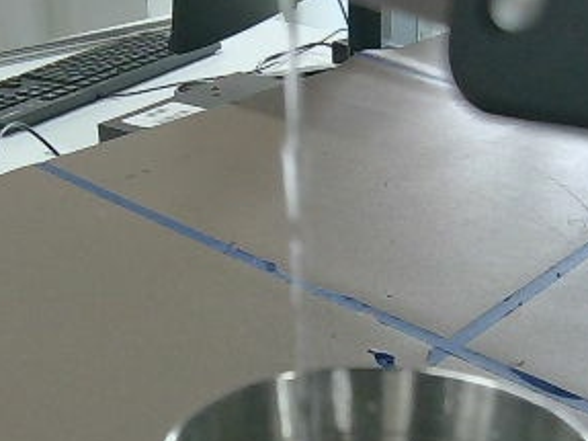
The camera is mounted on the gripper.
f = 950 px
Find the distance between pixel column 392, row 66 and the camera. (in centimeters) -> 100
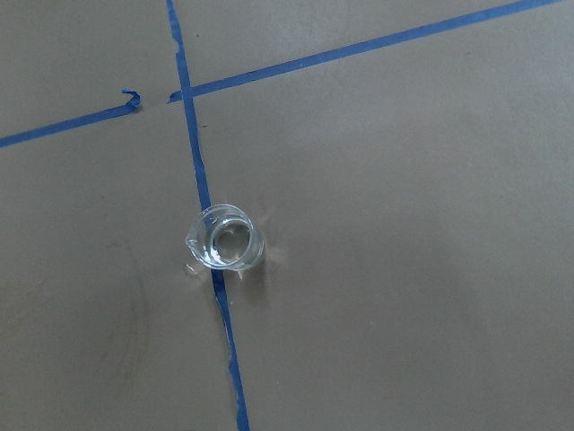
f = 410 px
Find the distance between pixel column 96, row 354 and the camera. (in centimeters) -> 37
